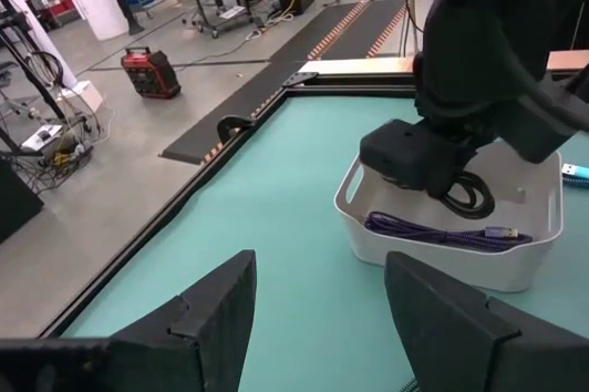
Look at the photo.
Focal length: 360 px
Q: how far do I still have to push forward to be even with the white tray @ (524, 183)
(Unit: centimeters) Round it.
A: 30
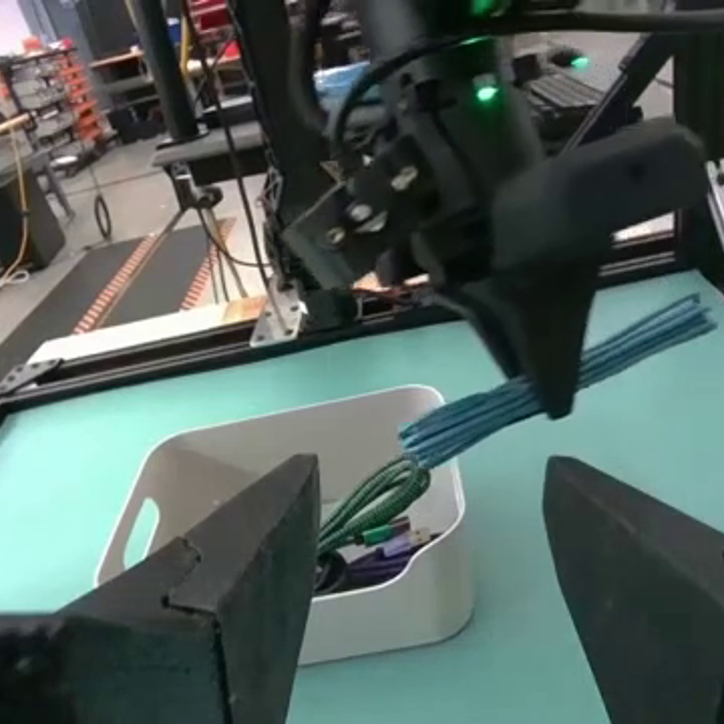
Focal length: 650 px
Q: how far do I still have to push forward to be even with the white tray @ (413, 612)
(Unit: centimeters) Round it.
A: 19
